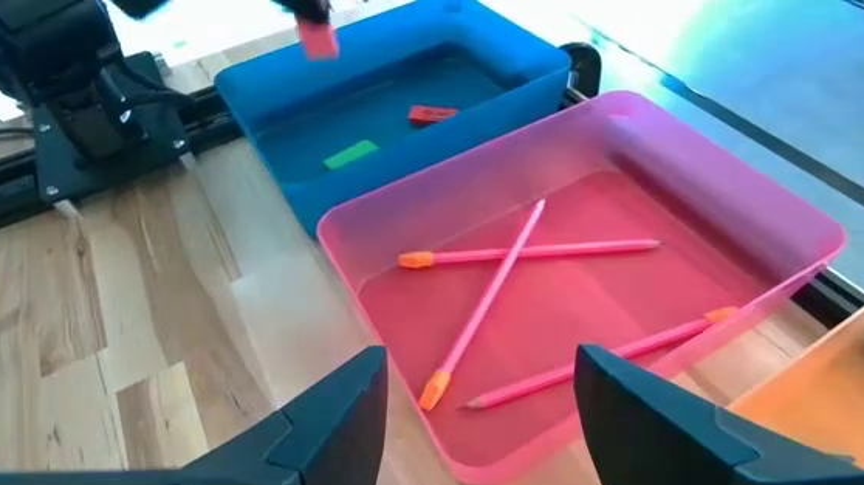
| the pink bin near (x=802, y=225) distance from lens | 292 millimetres |
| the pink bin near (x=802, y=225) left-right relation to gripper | right |
